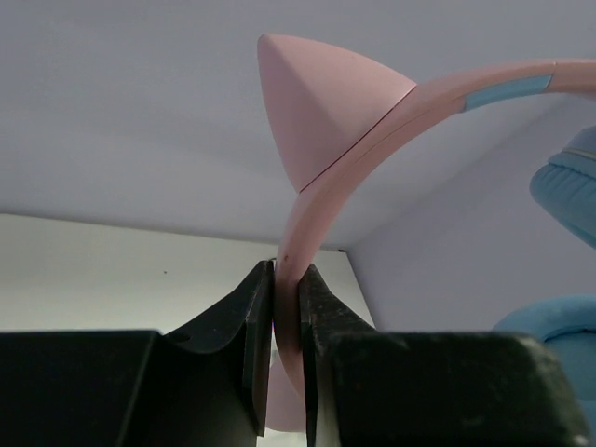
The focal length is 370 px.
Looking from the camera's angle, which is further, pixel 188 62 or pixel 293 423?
pixel 188 62

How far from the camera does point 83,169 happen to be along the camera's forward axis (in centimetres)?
54.0

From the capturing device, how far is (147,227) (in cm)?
71.8

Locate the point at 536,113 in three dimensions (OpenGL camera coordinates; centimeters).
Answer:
(51.3, 25.1, -78.3)

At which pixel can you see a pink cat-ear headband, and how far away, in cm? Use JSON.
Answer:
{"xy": [346, 172], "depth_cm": 10.6}

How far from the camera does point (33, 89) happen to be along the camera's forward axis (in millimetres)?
414

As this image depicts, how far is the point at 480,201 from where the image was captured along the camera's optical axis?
2.880 ft

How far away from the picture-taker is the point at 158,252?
70.2 centimetres

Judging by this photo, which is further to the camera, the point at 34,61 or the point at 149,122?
the point at 149,122

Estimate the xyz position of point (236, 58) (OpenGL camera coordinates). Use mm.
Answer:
(-82, 215, -458)

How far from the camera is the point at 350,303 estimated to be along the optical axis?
39.93 inches

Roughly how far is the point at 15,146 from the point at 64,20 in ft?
0.655

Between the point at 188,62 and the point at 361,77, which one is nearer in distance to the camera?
the point at 361,77

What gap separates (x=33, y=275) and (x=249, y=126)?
0.395 meters

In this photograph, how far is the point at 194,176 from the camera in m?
0.629

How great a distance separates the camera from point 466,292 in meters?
0.880

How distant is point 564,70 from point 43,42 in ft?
1.518

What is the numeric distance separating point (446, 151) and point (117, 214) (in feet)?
2.279
